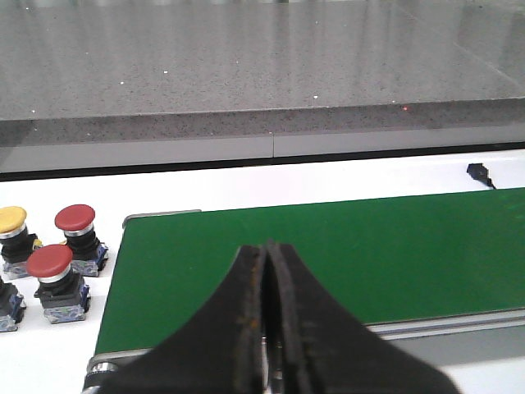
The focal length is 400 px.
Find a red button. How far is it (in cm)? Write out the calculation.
Position in the image: (74, 217)
Edge pixels: (55, 217), (93, 217)
Span in pixels = 93 - 55 = 38 px
True span ≈ 3.7 cm
Depth = focal length × true span / span in pixels = 400 × 3.7 / 38 = 38.9 cm
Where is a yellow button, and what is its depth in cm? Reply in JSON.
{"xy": [11, 215], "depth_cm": 41.0}
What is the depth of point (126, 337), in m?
0.30
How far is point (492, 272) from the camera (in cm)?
35.3
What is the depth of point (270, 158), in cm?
62.3
